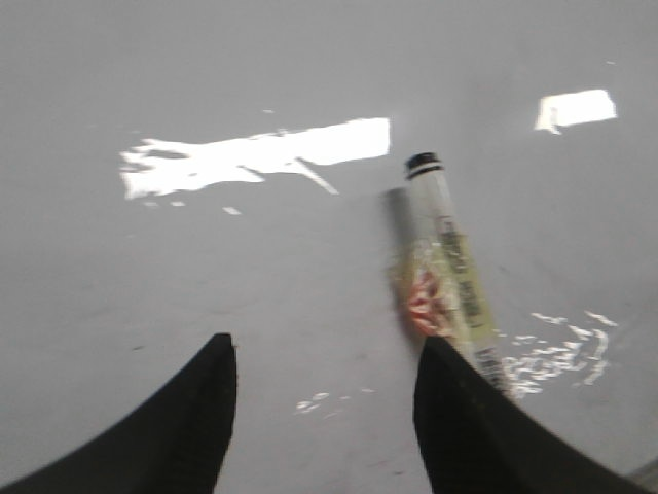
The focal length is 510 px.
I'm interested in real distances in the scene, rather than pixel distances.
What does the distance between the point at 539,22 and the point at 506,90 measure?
2.16 inches

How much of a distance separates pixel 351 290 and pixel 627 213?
0.528 ft

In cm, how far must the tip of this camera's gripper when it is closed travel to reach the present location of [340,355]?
8.9

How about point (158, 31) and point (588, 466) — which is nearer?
point (588, 466)

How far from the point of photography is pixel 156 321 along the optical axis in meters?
0.189

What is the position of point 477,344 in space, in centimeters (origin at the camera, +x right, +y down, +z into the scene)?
(6.2, 5.0, 21.5)

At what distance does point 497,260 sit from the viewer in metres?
0.236

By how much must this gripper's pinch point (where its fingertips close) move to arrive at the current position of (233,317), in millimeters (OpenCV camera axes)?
(-37, 2, 80)

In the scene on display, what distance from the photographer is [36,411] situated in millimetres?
171

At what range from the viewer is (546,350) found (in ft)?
0.757

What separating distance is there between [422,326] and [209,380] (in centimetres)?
14.1

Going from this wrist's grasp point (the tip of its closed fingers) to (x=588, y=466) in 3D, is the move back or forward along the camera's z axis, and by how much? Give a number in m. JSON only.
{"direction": "back", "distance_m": 0.048}

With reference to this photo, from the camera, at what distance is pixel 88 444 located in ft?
0.234

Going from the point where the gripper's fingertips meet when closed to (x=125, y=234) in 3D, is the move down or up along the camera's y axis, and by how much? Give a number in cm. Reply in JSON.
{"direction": "up", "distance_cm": 3.0}

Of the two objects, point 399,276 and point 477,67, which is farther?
point 477,67

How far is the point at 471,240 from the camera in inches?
9.26

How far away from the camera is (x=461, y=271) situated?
0.221 m

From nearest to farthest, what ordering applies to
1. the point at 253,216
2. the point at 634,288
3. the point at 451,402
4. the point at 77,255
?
the point at 451,402
the point at 77,255
the point at 253,216
the point at 634,288

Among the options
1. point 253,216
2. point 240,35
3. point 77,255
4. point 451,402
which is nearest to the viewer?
point 451,402

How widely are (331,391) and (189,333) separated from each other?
2.32 inches

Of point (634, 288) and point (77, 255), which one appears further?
point (634, 288)

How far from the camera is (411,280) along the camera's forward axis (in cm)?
22.2

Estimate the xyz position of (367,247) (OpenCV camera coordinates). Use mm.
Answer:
(16, 9, 219)

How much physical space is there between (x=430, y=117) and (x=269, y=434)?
0.523 ft

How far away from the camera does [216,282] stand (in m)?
0.198

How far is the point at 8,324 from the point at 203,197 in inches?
3.15

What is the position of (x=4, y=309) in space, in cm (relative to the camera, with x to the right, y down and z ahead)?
(-11.2, 2.8, 17.6)
